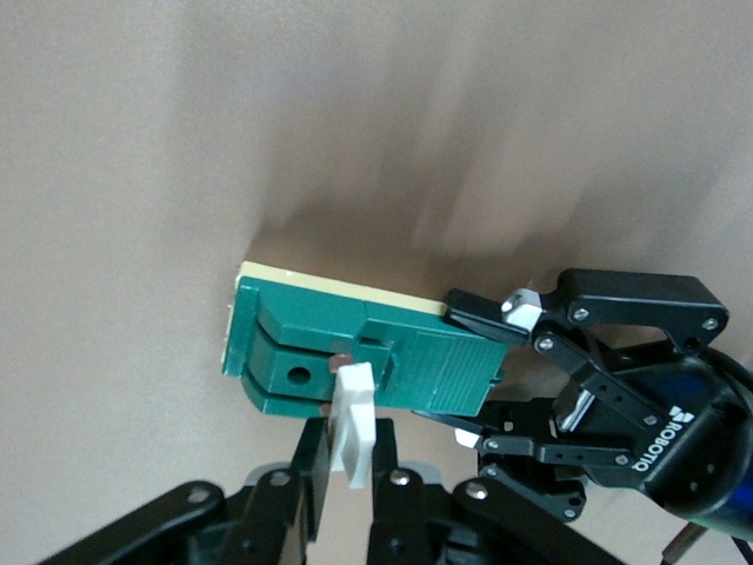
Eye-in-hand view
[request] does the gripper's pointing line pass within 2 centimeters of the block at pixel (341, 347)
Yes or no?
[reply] no
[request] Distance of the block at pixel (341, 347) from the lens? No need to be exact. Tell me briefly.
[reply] Around 17 centimeters.
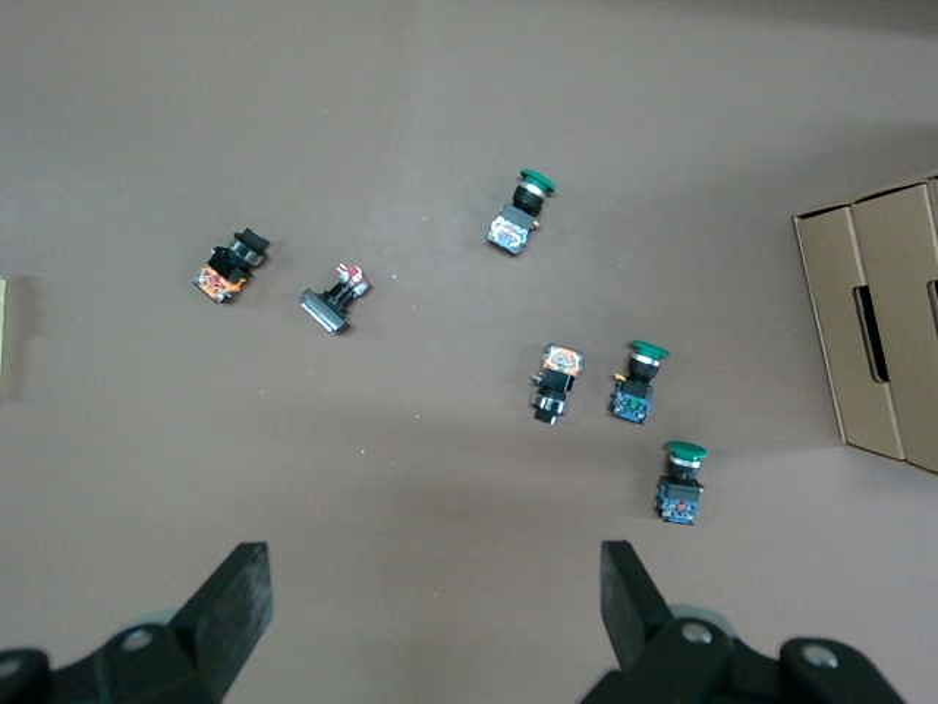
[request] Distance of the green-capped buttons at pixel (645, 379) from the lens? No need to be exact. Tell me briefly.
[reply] Around 57 centimeters.
